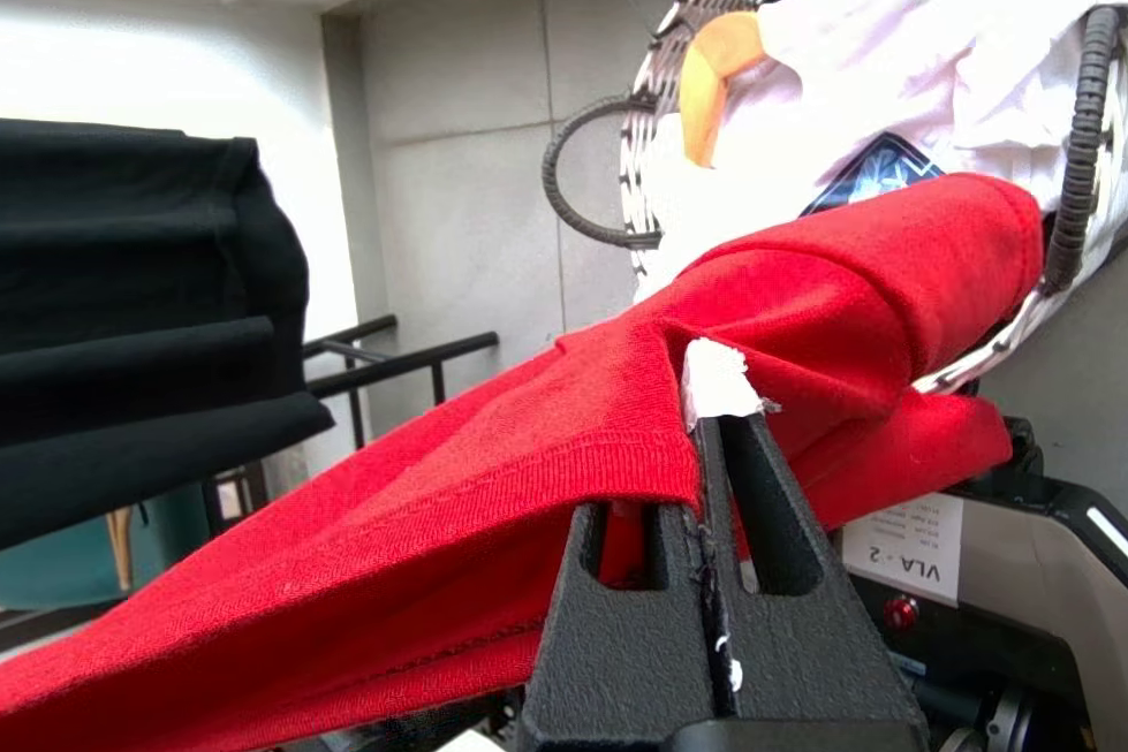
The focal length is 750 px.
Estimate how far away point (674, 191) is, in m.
0.608
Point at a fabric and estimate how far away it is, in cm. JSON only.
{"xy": [86, 259], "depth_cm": 64.6}
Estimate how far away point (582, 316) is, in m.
1.263
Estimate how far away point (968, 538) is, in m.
0.577
